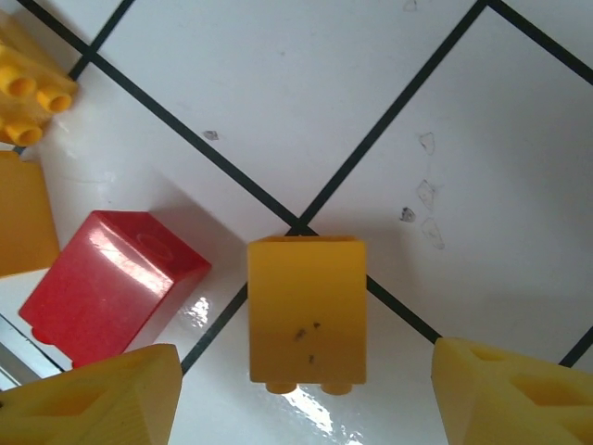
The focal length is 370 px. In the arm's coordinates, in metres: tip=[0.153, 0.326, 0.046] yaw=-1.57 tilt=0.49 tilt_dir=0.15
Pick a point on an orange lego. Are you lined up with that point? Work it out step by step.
Orange lego: pixel (306, 311)
Going straight down, the gripper lands at: (305, 353)
Error right in the image ~ 0.000 m
Error up in the image ~ 0.011 m
Image right, in the arm's axes = (cos(yaw), sin(yaw)) = (cos(-1.57), sin(-1.57)) = (0.001, -1.000)
Image up, in the arm's axes = (-sin(yaw), cos(yaw)) = (1.000, 0.001)
Move = error right * image right + error up * image up = 0.000 * (0.001, -1.000) + 0.011 * (1.000, 0.001) = (0.011, 0.000) m
New position = tip + move = (0.153, 0.326) + (0.011, 0.000) = (0.164, 0.326) m
Length of the move = sqrt(0.011**2 + 0.000**2) = 0.011 m
Lined up (within 0.02 m)? 0.011 < 0.02, so yes
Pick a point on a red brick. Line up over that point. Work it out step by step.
Red brick: pixel (111, 278)
Going straight down, the gripper lands at: (305, 353)
Error right in the image ~ -0.053 m
Error up in the image ~ 0.021 m
Image right, in the arm's axes = (cos(yaw), sin(yaw)) = (cos(-1.57), sin(-1.57)) = (0.001, -1.000)
Image up, in the arm's axes = (-sin(yaw), cos(yaw)) = (1.000, 0.001)
Move = error right * image right + error up * image up = -0.053 * (0.001, -1.000) + 0.021 * (1.000, 0.001) = (0.021, 0.053) m
New position = tip + move = (0.153, 0.326) + (0.021, 0.053) = (0.174, 0.379) m
Length of the move = sqrt(0.021**2 + 0.053**2) = 0.057 m
Already lined up (within 0.02 m)? 0.057 >= 0.02, so no
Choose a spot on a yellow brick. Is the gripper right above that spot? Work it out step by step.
Yellow brick: pixel (28, 93)
Going straight down, the gripper lands at: (305, 353)
Error right in the image ~ -0.088 m
Error up in the image ~ 0.078 m
Image right, in the arm's axes = (cos(yaw), sin(yaw)) = (cos(-1.57), sin(-1.57)) = (0.001, -1.000)
Image up, in the arm's axes = (-sin(yaw), cos(yaw)) = (1.000, 0.001)
Move = error right * image right + error up * image up = -0.088 * (0.001, -1.000) + 0.078 * (1.000, 0.001) = (0.078, 0.088) m
New position = tip + move = (0.153, 0.326) + (0.078, 0.088) = (0.231, 0.414) m
Length of the move = sqrt(0.078**2 + 0.088**2) = 0.118 m
Lined up (within 0.02 m)? 0.118 >= 0.02, so no
